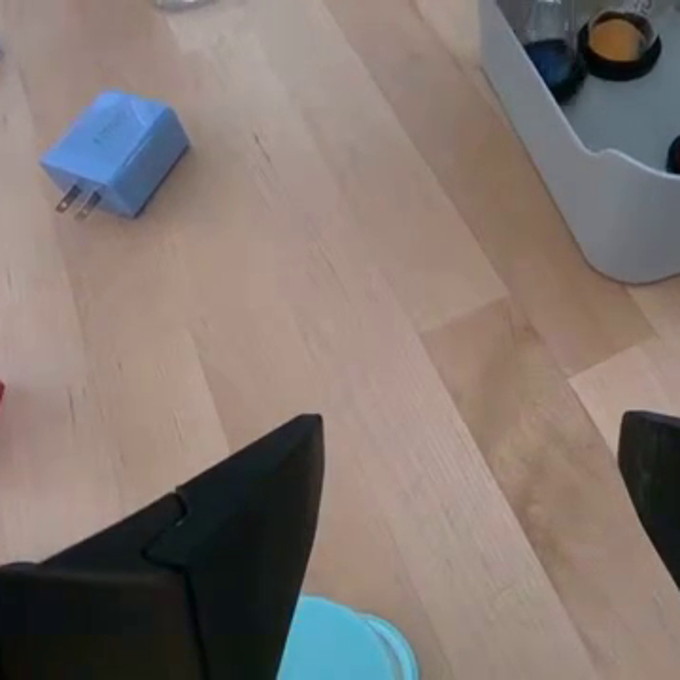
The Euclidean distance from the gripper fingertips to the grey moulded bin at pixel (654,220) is 6.3 inches.
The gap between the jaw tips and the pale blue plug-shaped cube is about 10.6 inches.
